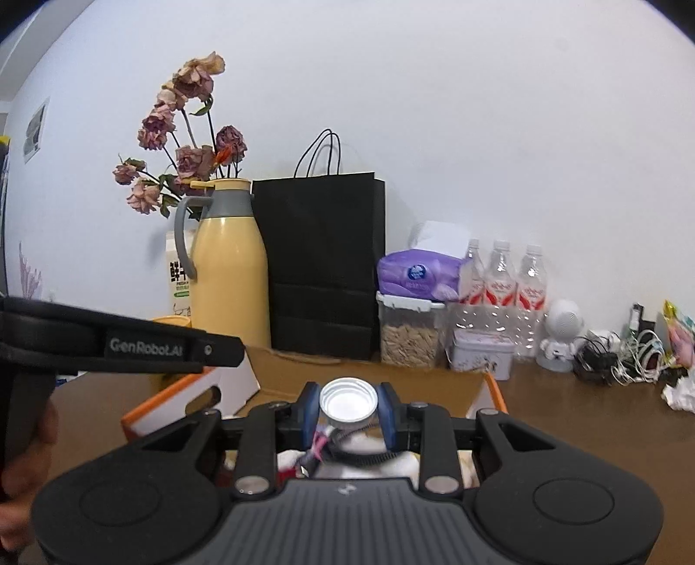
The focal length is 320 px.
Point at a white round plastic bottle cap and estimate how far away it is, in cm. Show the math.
Pixel: (348, 401)
Edge pixels: (345, 377), (352, 427)
Apparent size = sqrt((352 - 345)**2 + (427 - 377)**2) = 50 px
Real size ~ 2.1 cm
Depth = focal length * real size / apparent size = 320 * 2.1 / 50 = 13.4 cm
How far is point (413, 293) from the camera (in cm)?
50.0
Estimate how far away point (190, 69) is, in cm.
33.6
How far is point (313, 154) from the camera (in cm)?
62.7
